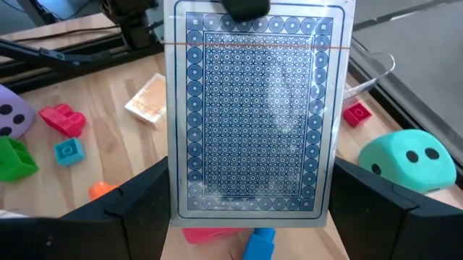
If a scanner bar swept this photo starting at its right side, which would it pass over later, the blue block seen at [69, 154] or the teal die seen at [406, 156]? the blue block
Would sliding the teal die seen at [406, 156] rightward in the image start closing the horizontal gap to the red block seen at [66, 120]? no
